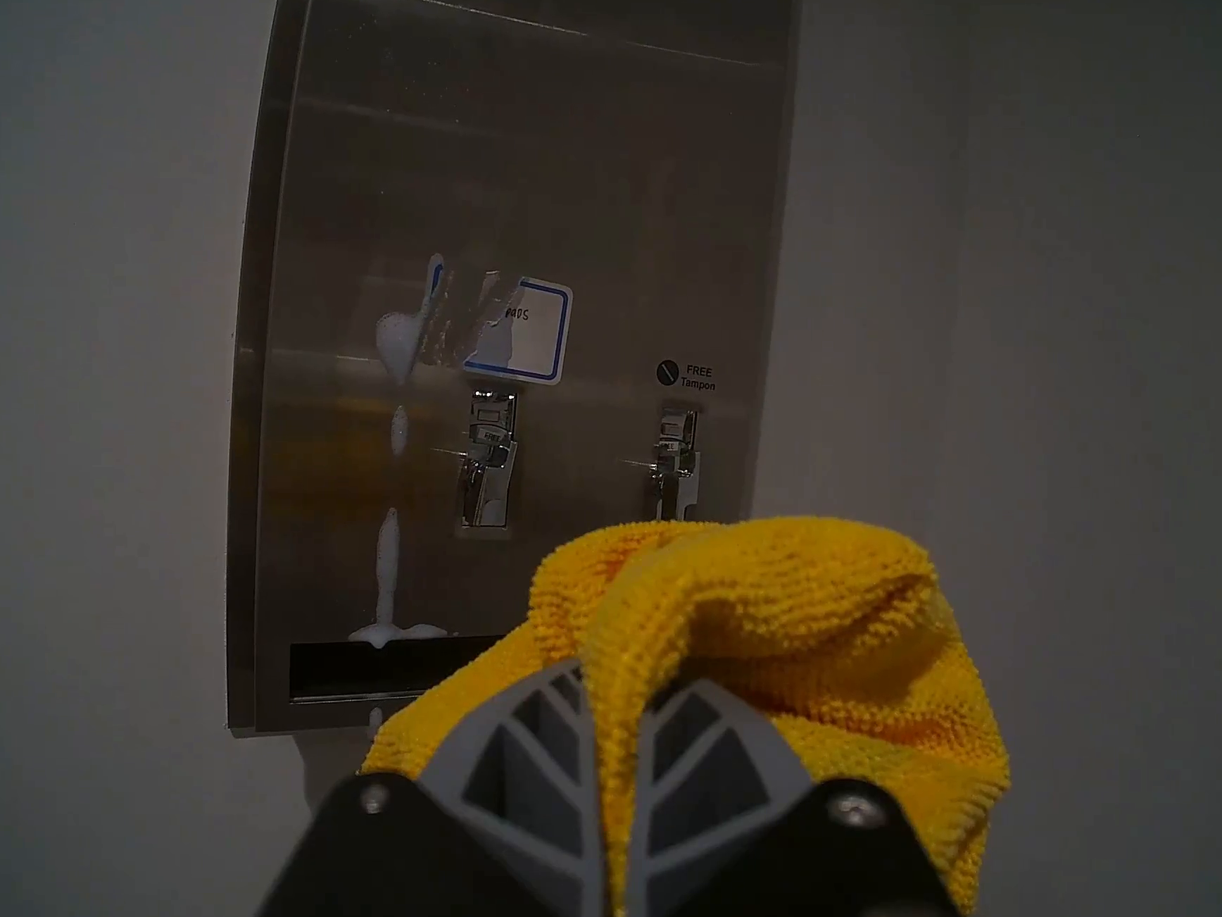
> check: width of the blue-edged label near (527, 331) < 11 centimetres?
yes
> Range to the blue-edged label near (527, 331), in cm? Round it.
40 centimetres
